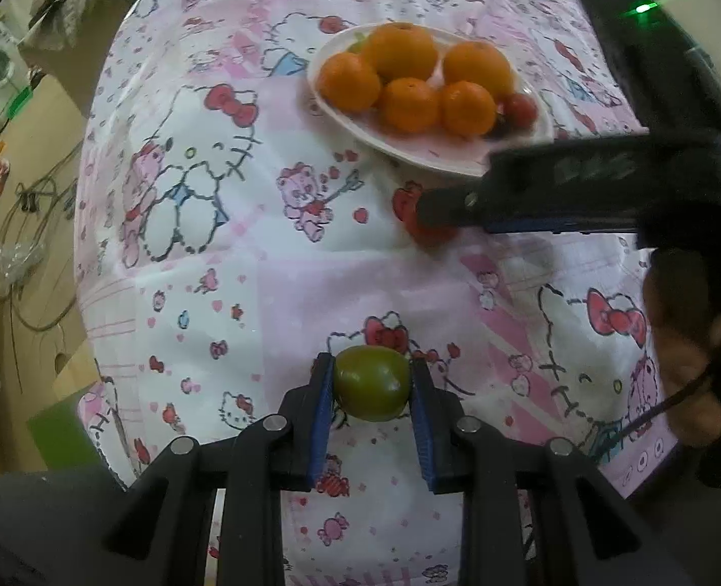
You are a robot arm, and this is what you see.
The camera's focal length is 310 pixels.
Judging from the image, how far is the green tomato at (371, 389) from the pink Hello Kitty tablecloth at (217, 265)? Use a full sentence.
The pink Hello Kitty tablecloth at (217, 265) lies at a distance from the green tomato at (371, 389) of about 97 millimetres.
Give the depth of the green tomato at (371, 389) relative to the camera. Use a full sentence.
Measured from the camera, the green tomato at (371, 389) is 105 millimetres away.
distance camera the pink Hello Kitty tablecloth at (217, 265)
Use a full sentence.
The camera is separated from the pink Hello Kitty tablecloth at (217, 265) by 144 millimetres.
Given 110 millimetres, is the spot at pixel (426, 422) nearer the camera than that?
yep
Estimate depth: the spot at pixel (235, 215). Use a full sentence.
In this image, the depth of the spot at pixel (235, 215) is roughly 155 millimetres.
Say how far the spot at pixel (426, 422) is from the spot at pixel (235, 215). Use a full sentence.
The distance separating the spot at pixel (426, 422) and the spot at pixel (235, 215) is roughly 138 millimetres.
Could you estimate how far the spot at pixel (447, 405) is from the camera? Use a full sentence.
The estimated depth of the spot at pixel (447, 405) from the camera is 89 millimetres.
